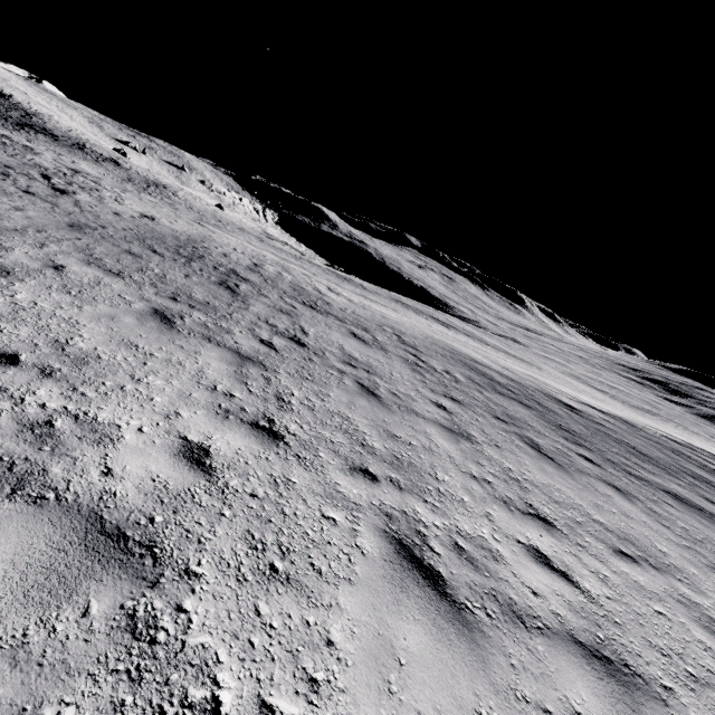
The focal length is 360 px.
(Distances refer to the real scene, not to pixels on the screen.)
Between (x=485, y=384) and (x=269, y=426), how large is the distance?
9.26m

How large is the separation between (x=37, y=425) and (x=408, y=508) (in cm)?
368

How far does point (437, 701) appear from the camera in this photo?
7.36 feet

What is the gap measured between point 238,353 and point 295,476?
3.22 metres

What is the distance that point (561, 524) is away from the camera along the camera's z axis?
5297 millimetres

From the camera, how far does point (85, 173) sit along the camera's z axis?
19.7m

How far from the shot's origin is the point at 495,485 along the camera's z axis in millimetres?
5617

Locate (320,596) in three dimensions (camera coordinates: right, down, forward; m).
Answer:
(-0.27, 1.74, 2.61)

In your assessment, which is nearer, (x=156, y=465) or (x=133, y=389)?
(x=156, y=465)

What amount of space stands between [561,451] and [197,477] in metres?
8.41

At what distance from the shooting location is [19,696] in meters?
1.55

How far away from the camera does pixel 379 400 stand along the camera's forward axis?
7000 mm

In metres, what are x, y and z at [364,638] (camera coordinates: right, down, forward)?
(0.05, 1.92, 2.44)

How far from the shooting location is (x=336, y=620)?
248cm

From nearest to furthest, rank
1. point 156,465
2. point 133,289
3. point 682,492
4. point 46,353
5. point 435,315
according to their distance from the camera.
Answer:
point 156,465 < point 46,353 < point 133,289 < point 682,492 < point 435,315

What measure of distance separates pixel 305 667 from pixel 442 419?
5.75m

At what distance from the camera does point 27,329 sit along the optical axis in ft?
14.4

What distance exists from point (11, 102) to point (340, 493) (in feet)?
354

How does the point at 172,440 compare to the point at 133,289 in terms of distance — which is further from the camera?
the point at 133,289

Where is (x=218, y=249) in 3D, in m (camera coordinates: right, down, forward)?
(-5.94, -4.60, 15.27)

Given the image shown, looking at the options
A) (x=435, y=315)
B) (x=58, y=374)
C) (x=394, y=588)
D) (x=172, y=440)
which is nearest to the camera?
(x=394, y=588)

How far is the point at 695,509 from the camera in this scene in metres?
8.48
